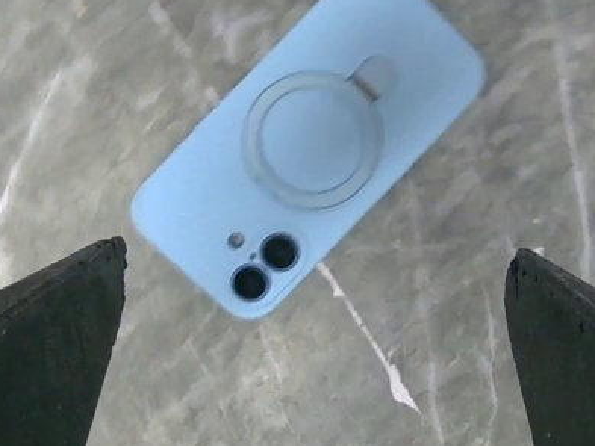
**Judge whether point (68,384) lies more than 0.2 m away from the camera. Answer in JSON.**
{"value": false}

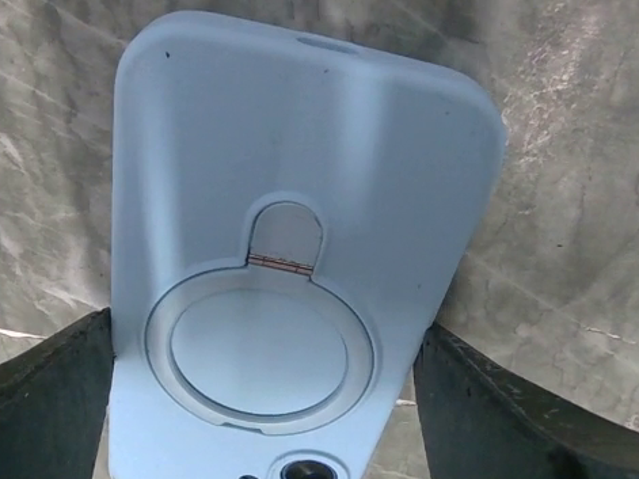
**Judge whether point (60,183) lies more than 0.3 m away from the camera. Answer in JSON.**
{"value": false}

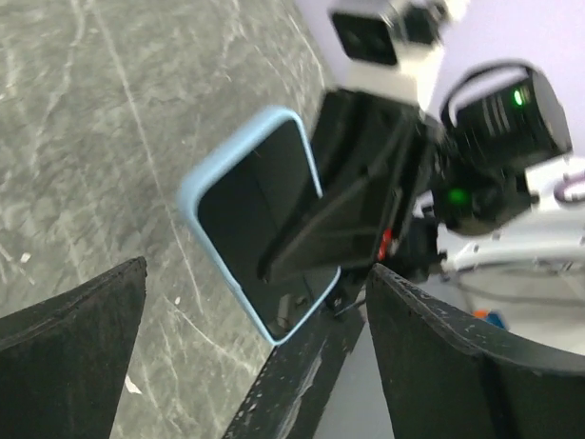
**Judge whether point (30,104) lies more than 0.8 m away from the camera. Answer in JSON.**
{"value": false}

